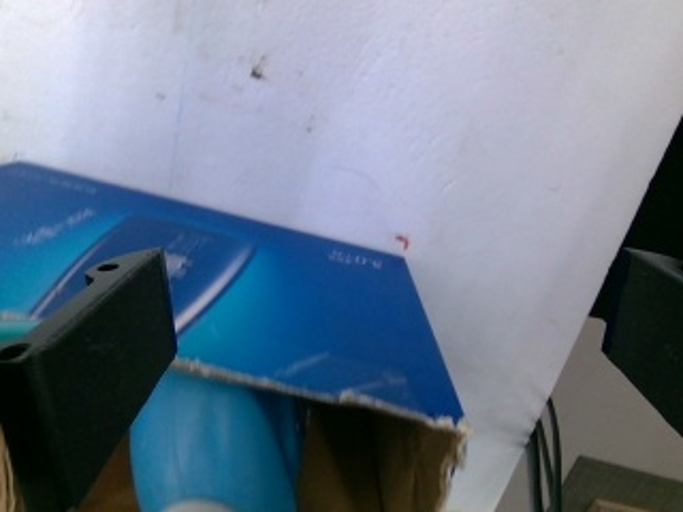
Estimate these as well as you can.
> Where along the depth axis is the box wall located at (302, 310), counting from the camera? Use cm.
roughly 19.7 cm
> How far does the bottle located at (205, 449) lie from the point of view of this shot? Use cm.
roughly 15.1 cm
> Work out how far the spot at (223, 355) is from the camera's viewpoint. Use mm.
roughly 153 mm
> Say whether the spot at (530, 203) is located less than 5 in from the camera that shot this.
no
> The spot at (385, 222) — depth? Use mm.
roughly 302 mm
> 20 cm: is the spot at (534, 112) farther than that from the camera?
yes
